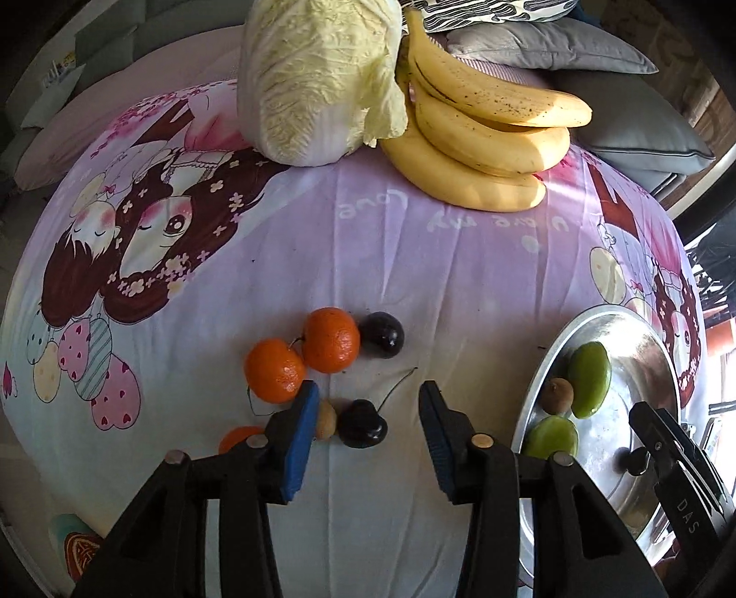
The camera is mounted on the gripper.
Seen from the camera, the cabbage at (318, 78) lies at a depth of 4.5 inches.
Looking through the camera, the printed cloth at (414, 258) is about 7.6 inches away.
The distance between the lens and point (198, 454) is 5.7 inches.
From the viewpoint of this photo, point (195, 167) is 8.2 inches away.
